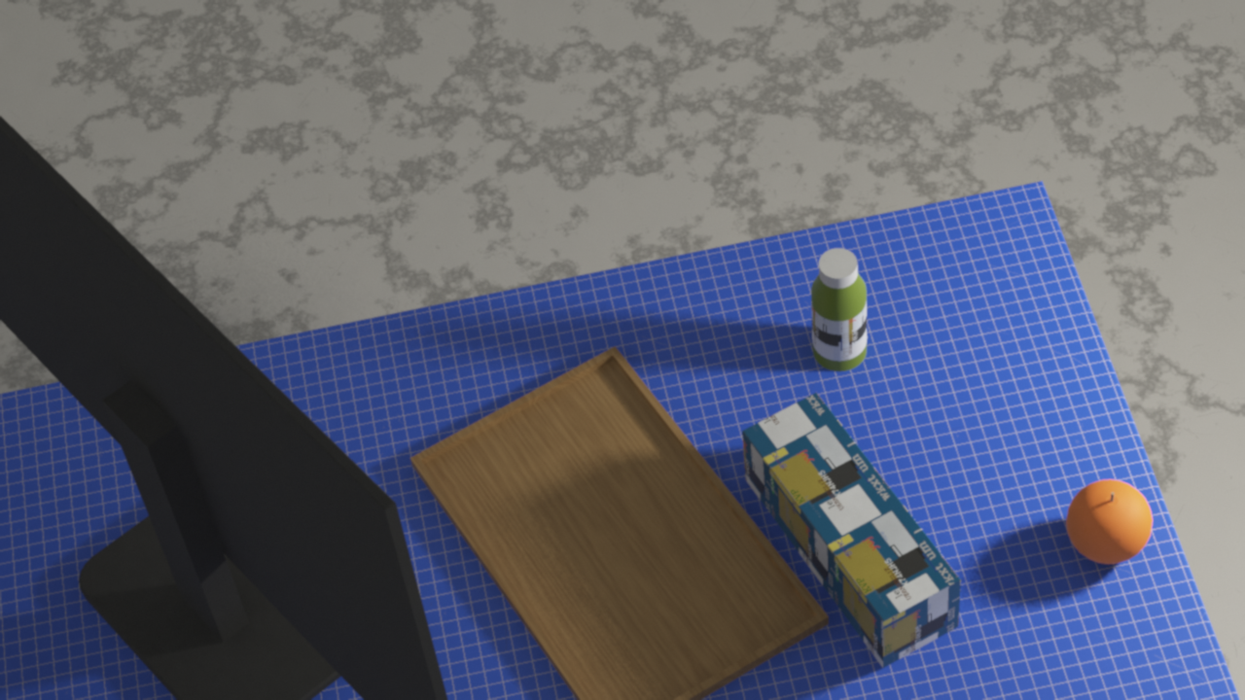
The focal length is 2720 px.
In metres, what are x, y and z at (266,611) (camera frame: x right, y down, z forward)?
(-0.275, 0.202, 2.107)

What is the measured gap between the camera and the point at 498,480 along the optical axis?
2170mm

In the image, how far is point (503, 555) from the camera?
2128 mm

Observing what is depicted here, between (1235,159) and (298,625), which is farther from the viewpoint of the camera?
(1235,159)

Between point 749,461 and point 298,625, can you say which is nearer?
point 298,625

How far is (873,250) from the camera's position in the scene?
2.28 meters

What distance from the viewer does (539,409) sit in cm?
220.7

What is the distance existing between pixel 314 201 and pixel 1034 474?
130.7 cm

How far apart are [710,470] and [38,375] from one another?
1198mm

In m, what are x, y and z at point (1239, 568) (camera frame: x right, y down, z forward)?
(0.641, 0.227, 2.828)

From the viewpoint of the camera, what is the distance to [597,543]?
6.981 ft

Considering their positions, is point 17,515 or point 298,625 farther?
point 17,515

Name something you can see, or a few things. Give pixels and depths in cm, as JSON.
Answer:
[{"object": "bottle", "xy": [838, 312], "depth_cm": 214.6}]

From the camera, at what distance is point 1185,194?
10.243ft

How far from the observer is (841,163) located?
125.51 inches

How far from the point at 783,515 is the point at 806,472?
0.163 feet

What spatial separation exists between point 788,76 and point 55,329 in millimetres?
1433

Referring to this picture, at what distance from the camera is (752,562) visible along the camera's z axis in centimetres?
210.7
